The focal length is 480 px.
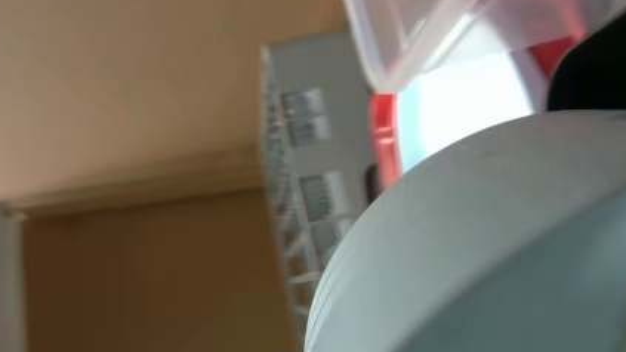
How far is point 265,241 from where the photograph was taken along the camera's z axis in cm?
112.5

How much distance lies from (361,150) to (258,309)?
675 mm

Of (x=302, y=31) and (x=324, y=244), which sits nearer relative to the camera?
(x=324, y=244)

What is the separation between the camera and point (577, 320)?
141 millimetres

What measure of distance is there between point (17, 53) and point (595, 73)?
68.5 centimetres

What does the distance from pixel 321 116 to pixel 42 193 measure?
3.001 feet

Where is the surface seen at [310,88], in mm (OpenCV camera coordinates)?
(-3, -95, 526)

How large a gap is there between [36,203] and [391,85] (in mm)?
1208

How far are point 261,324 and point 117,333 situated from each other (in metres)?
0.333

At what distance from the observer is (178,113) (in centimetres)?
88.8

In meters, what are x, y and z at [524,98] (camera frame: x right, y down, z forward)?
(0.097, -0.035, 0.224)

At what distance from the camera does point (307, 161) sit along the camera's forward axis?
0.510 metres

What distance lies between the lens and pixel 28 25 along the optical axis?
587mm

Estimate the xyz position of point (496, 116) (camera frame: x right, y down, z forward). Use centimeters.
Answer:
(10.5, -3.4, 28.0)

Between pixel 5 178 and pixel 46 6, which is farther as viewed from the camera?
pixel 5 178

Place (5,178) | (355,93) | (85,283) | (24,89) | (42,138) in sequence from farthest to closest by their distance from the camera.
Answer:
(85,283) → (5,178) → (42,138) → (24,89) → (355,93)

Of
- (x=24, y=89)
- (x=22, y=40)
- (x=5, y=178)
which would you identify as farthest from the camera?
(x=5, y=178)

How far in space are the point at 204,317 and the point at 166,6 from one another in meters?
0.710

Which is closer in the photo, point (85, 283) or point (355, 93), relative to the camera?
point (355, 93)

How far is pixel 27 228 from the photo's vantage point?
1.160 metres

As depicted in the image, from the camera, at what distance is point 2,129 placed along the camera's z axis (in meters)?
0.814

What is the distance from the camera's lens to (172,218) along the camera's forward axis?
3.789 ft

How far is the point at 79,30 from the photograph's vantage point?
617 mm
